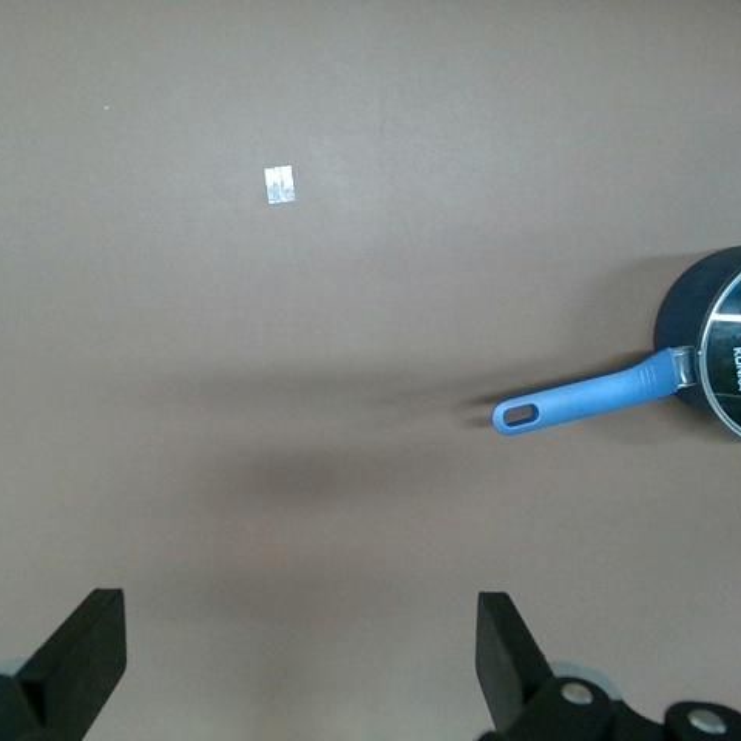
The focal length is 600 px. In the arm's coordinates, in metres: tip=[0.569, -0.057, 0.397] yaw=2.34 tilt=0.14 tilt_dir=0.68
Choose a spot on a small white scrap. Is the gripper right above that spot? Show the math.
Small white scrap: at (280, 184)
Where the gripper would land: (335, 346)
Gap right in the image ≈ -0.045 m
Gap up in the image ≈ 0.146 m
Image right, in the arm's axes = (cos(yaw), sin(yaw)) = (cos(2.34), sin(2.34)) = (-0.696, 0.718)
Image up, in the arm's axes = (-sin(yaw), cos(yaw)) = (-0.718, -0.696)
Move = gap right × image right + gap up × image up = -0.045 × (-0.696, 0.718) + 0.146 × (-0.718, -0.696) = (-0.074, -0.134) m
New position = tip + move = (0.569, -0.057) + (-0.074, -0.134) = (0.495, -0.191) m
Distance to move = √((-0.074)² + (-0.134)²) = 0.153 m
Lined up (within 0.02 m)? 0.153 ≥ 0.02, so no
